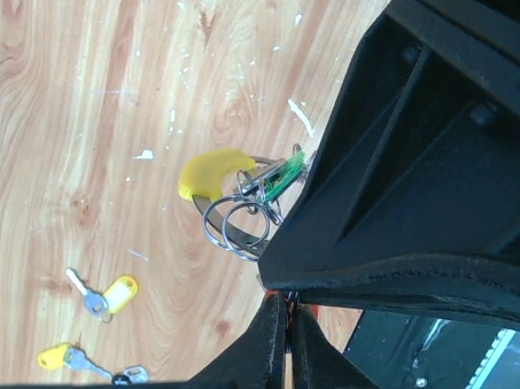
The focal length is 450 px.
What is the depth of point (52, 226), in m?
0.42
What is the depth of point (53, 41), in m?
0.36
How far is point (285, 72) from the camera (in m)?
0.35
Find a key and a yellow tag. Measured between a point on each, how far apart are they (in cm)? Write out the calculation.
Key: pixel (95, 303), depth ≈ 43.9 cm
Yellow tag: pixel (124, 289), depth ≈ 42.9 cm
Gap in the image plane ≈ 3.5 cm
Depth gap = 43.9 − 42.9 = 1.0 cm
Distance = √(gap in the image plane² + depth gap²) = √(3.5² + 1.0²) = 3.6 cm
